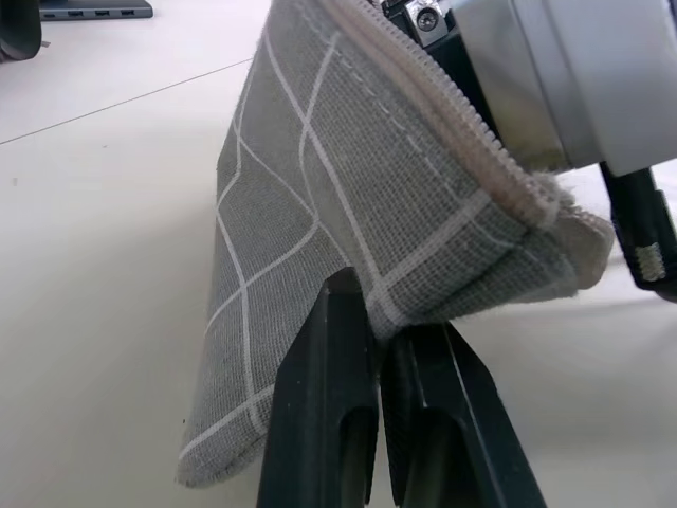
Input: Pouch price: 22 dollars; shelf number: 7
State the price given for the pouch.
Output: 22 dollars
Input: Estimate how far from the lens the grey plaid pouch at <349, 201> is. Give it in mm. No need to be exact. Leave out the unit.
Output: 79
Input: Pixel <507, 161>: less than 25 mm from camera? Answer yes or no.
Output: no
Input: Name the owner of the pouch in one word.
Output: Can't tell
Input: depth of pixel <260, 429>
Give it in mm. No need to be exact. Leave out the unit.
Output: 88
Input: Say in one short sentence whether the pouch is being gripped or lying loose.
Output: The pouch is gripped between the black fingers.
Input: Can you tell how far pixel <369, 209> is from the camera? Give it in mm. No need to be exact. Leave out the unit.
Output: 73
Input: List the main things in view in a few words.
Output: Fabric pouch, black gripper fingers, metallic robot parts, white surface
